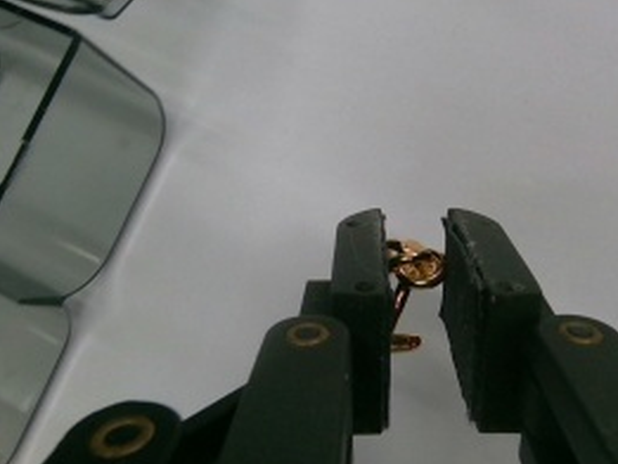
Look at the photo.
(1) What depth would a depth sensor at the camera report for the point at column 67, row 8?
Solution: 0.119 meters.
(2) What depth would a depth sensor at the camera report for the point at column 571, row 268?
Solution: 0.124 meters.
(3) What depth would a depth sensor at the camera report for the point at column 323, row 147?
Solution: 0.146 meters.
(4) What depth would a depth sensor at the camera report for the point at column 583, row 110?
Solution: 0.129 meters.
